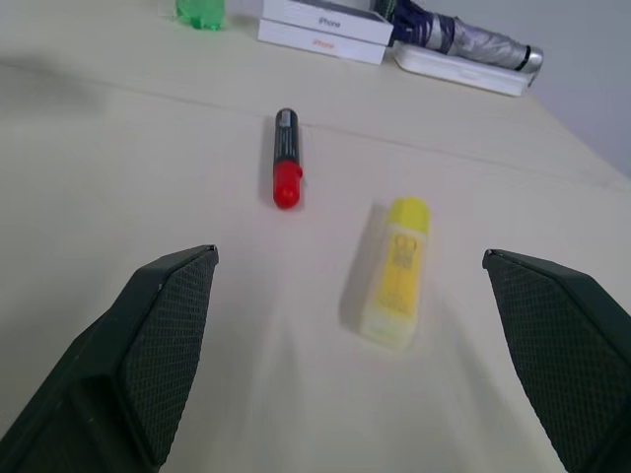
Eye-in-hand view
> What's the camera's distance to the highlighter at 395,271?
18.6 centimeters
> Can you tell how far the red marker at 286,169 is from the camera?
23.7 centimeters
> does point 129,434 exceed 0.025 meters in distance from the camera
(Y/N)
Y
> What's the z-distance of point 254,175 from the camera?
25.0 centimeters
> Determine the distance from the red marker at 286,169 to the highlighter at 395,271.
9.4 centimeters
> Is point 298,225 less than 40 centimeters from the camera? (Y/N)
Y
